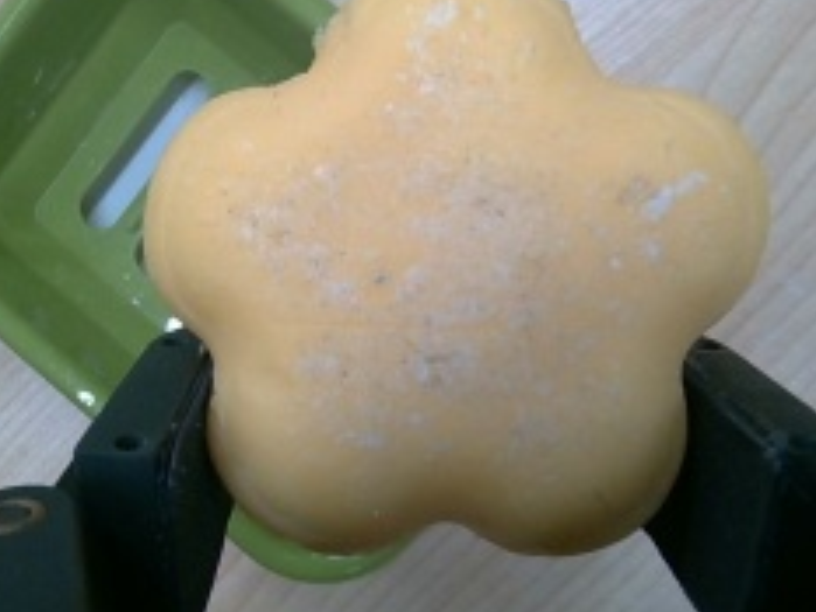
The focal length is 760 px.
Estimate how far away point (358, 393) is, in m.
0.073
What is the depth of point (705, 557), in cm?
8.0
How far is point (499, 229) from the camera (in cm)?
7.0
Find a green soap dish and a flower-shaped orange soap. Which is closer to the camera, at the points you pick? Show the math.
Green soap dish: pixel (134, 29), depth ≈ 15.8 cm
Flower-shaped orange soap: pixel (460, 218), depth ≈ 7.0 cm
Comparison: 7.0 < 15.8
Closer: flower-shaped orange soap
